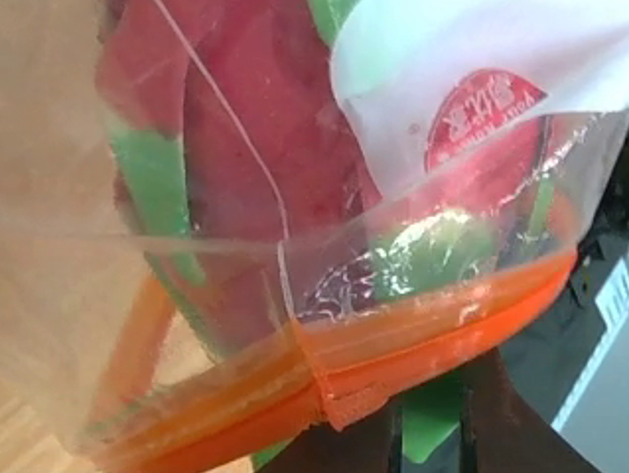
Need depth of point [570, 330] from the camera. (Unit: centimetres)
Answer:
47.1 cm
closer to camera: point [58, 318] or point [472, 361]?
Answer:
point [472, 361]
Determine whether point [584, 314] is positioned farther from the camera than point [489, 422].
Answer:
yes
